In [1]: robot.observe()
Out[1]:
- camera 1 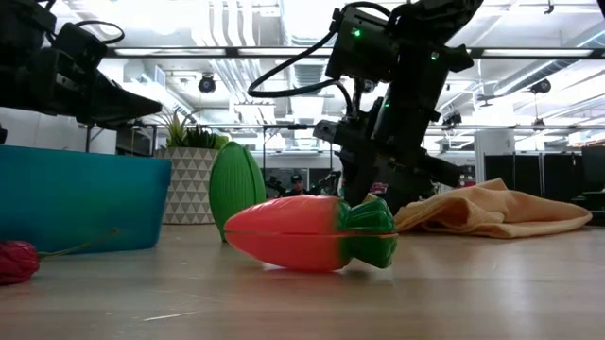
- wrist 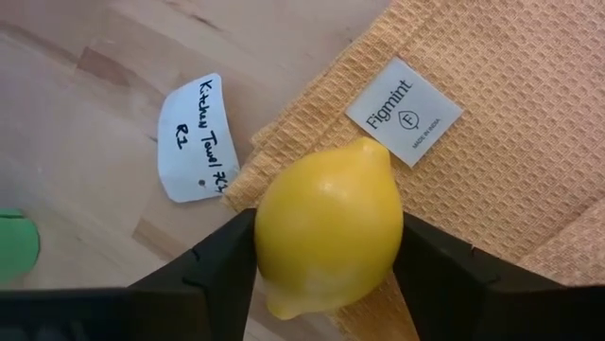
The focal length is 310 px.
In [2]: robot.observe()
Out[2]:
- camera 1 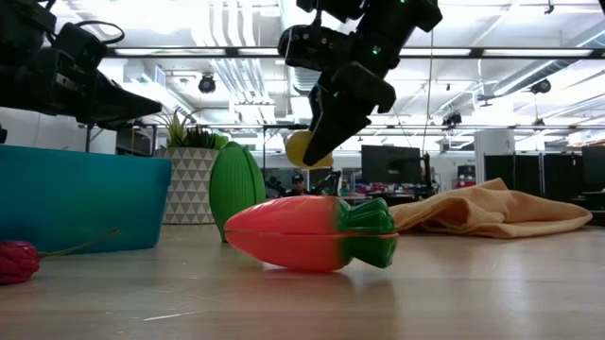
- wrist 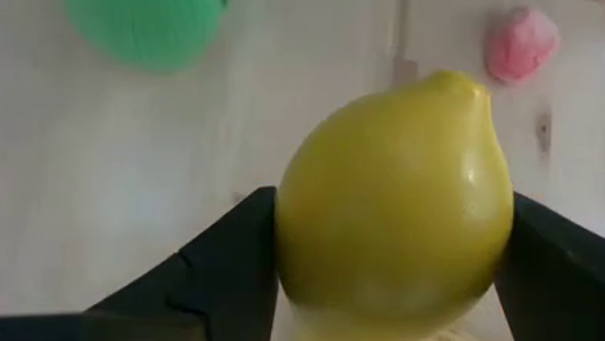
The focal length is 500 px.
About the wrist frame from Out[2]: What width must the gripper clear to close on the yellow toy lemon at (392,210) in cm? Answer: 4.3 cm
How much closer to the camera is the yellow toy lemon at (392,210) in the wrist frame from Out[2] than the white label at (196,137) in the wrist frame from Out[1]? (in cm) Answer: 4.1 cm
